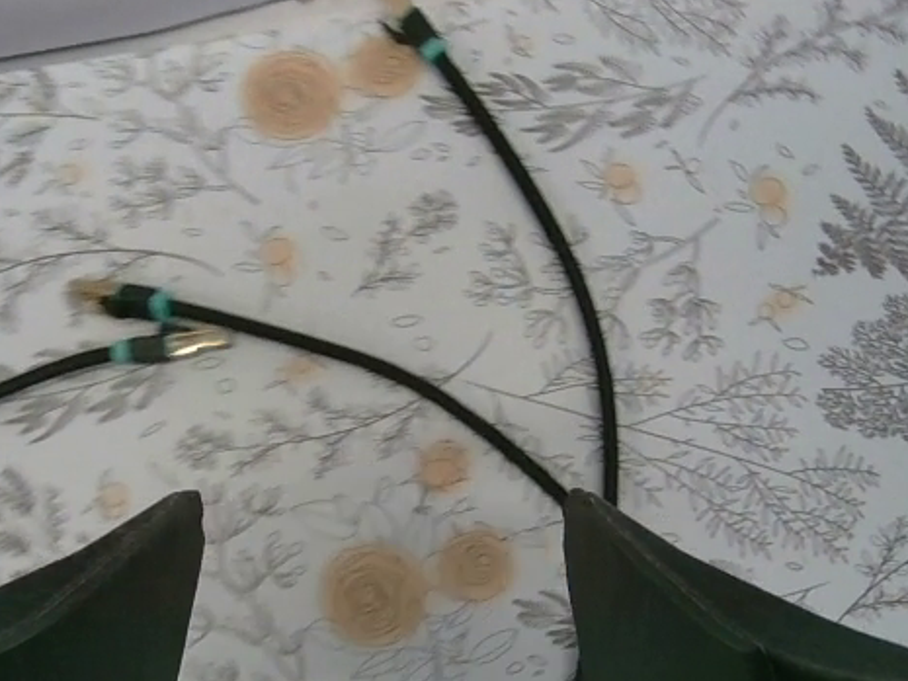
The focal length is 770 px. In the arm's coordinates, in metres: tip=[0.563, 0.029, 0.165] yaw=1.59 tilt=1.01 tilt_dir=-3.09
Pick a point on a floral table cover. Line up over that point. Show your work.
Floral table cover: pixel (721, 120)
Spot straight below the gripper: (408, 515)
Gap right in the picture ≈ 0.125 m
Gap up in the picture ≈ 0.157 m
Picture right, in the arm's axes = (cos(yaw), sin(yaw)) = (cos(1.59), sin(1.59)) = (-0.019, 1.000)
Picture up, in the arm's axes = (-sin(yaw), cos(yaw)) = (-1.000, -0.019)
Move = gap right * picture right + gap up * picture up = 0.125 * (-0.019, 1.000) + 0.157 * (-1.000, -0.019) = (-0.159, 0.122) m
Goal = tip + move = (0.563, 0.029) + (-0.159, 0.122) = (0.404, 0.151) m
Length of the move = sqrt((-0.159)^2 + 0.122^2) = 0.200 m
Lined up before the move (within 0.02 m)? 0.200 >= 0.02, so no
